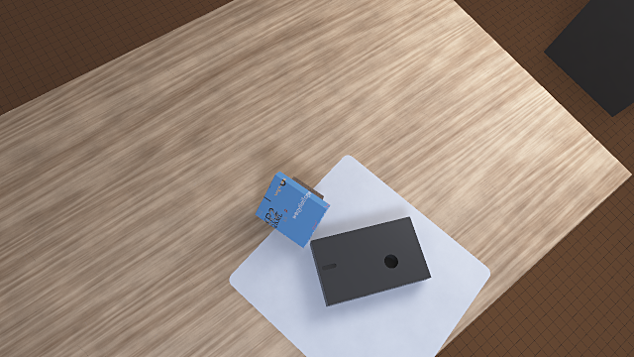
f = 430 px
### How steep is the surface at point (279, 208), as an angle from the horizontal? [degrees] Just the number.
48

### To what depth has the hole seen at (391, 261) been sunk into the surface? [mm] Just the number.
22

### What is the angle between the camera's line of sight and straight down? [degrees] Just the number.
22

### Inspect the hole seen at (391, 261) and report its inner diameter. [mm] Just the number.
23

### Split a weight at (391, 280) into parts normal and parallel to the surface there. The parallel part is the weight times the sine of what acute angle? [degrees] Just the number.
0

